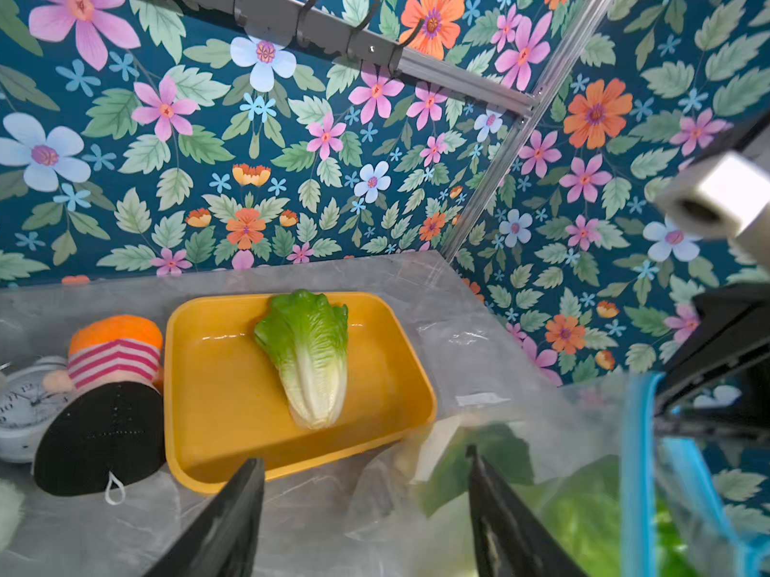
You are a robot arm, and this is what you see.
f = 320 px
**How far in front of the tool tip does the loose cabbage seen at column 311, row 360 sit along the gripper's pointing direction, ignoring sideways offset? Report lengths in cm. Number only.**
29.0

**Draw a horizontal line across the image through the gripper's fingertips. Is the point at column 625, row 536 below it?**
yes

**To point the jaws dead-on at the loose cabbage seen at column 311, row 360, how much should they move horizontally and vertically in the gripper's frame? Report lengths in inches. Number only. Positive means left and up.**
(3.3, -7.5)

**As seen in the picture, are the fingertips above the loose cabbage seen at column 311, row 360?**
no

